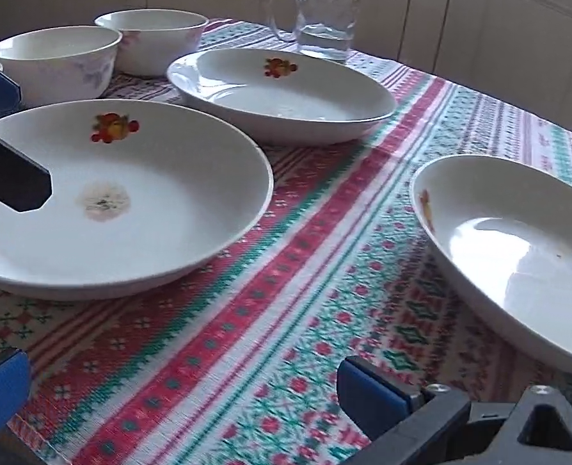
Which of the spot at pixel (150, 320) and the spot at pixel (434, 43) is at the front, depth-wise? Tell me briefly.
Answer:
The spot at pixel (150, 320), by the look of it.
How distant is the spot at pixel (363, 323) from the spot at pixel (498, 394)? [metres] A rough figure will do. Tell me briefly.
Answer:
Straight line: 0.07 metres.
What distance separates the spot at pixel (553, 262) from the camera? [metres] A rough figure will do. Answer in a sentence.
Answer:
I'd estimate 0.27 metres.
